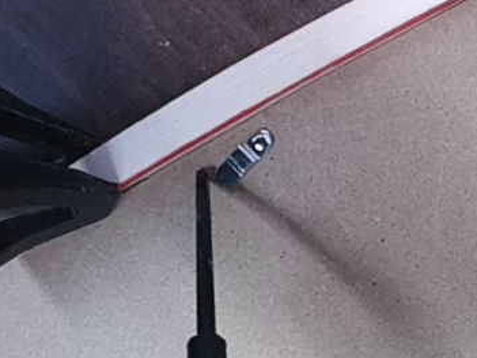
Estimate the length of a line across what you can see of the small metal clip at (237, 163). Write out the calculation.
True size ≈ 2.4 cm
Edge pixels: (219, 182), (269, 132)
Apparent size = sqrt((269 - 219)^2 + (182 - 132)^2) = 71 px
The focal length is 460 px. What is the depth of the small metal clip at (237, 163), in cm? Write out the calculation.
Depth = focal length * true size / apparent size = 460 * 2.4 / 71 = 15.5 cm
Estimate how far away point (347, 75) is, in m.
0.147
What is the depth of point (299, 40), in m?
0.149
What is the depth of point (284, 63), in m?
0.150
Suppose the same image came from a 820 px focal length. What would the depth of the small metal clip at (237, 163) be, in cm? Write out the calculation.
Depth = focal length * true size / apparent size = 820 * 2.4 / 71 = 27.7 cm
